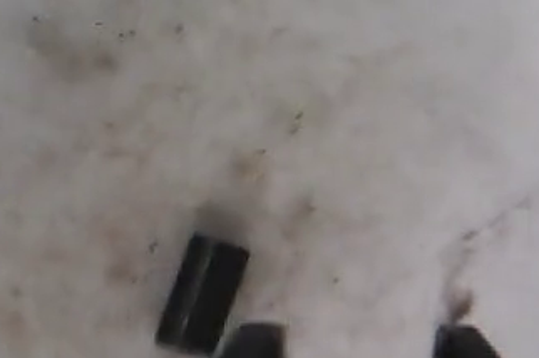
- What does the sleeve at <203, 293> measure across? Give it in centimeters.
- Roughly 2.0 cm.
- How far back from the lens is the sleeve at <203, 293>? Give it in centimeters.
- Roughly 24.5 cm.
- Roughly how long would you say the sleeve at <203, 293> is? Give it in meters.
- Roughly 0.034 m.
